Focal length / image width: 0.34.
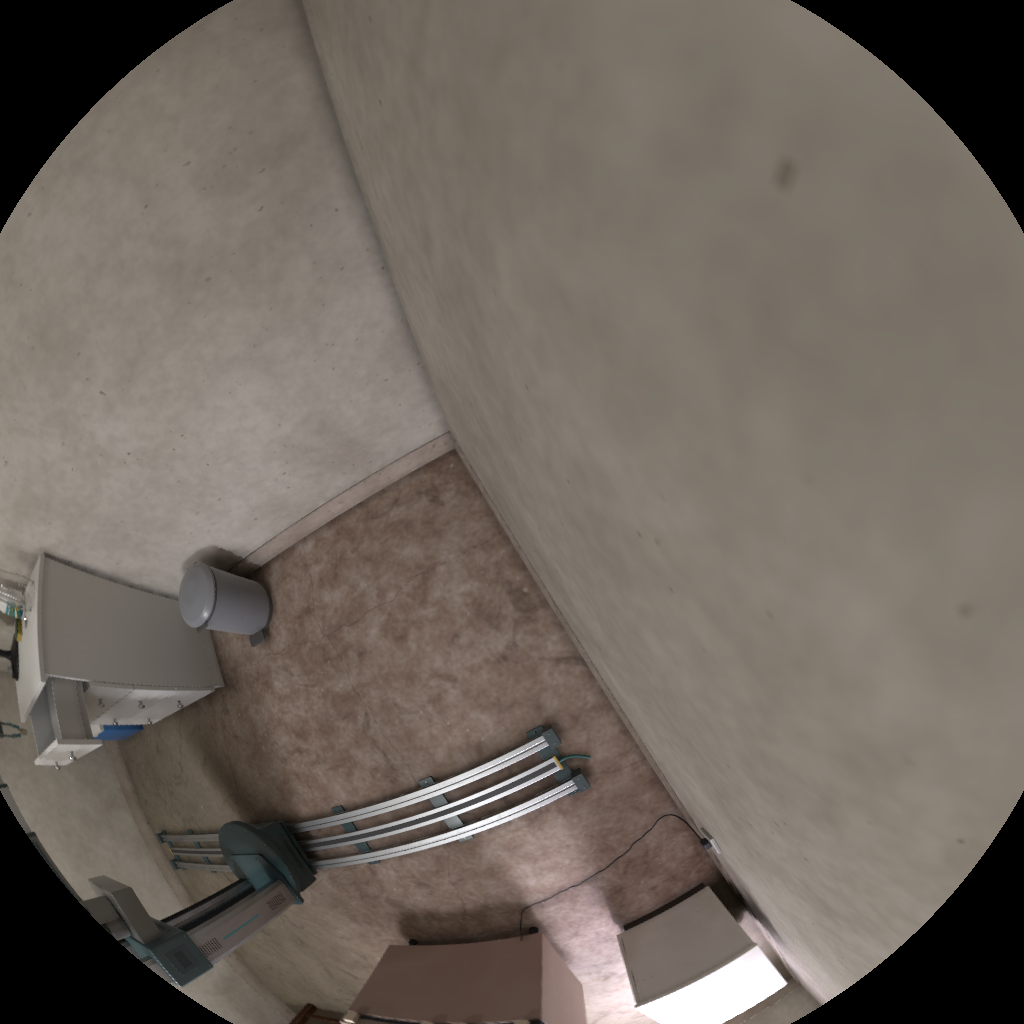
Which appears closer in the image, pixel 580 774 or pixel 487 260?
pixel 487 260

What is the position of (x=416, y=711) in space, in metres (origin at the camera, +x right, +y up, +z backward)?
(-0.339, -0.709, -1.080)

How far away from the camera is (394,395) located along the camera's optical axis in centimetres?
103.0

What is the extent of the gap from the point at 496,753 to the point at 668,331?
1275mm

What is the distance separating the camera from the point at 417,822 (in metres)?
0.891

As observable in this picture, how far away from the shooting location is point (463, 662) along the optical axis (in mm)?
1138

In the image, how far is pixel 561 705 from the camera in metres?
1.063

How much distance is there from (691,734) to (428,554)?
1.080m

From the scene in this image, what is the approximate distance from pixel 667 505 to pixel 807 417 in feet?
0.405

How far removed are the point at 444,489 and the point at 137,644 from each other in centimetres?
148.4

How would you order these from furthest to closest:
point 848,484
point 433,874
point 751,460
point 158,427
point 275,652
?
point 275,652, point 433,874, point 158,427, point 751,460, point 848,484

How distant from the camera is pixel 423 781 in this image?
3.180 ft

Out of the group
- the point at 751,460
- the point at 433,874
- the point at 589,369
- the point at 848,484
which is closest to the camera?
the point at 848,484

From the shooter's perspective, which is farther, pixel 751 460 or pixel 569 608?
pixel 569 608

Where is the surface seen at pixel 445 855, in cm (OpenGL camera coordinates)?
(-25.0, -129.0, -85.3)

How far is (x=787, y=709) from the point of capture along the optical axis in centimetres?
15.4

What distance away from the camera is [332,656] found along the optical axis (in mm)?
1162

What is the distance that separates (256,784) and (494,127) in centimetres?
202.3

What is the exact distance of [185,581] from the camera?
901mm

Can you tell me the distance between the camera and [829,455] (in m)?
0.083

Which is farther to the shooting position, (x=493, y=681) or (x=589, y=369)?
(x=493, y=681)

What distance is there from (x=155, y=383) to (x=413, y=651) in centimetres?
116.1

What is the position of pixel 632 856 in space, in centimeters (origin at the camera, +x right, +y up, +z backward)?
(45.0, -128.7, -80.4)
